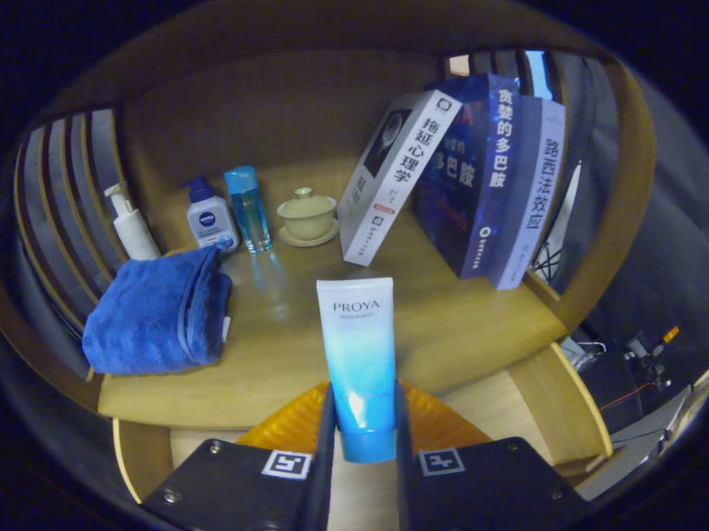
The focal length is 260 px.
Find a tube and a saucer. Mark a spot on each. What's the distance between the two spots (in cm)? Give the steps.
Tube: pixel (355, 300), depth ≈ 12.3 cm
Saucer: pixel (287, 238), depth ≈ 33.8 cm
Offset across the image ≈ 13.2 cm
Depth offset = 33.8 - 12.3 = 21.5 cm
Total distance = √(offset across the image² + depth offset²) = √(13.2² + 21.5²) = 25.2 cm
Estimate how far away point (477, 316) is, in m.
0.25
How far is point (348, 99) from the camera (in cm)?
28.2
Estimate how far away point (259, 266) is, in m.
0.32
